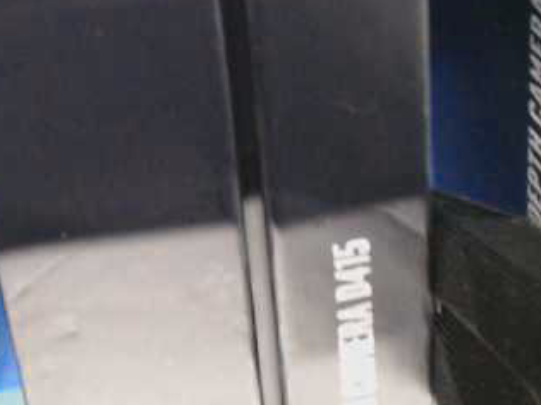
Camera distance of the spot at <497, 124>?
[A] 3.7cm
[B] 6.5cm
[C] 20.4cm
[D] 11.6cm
[C]
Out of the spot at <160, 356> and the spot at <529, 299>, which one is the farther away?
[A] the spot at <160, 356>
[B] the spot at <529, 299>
[A]
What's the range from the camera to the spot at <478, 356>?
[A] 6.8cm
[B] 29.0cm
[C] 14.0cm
[C]
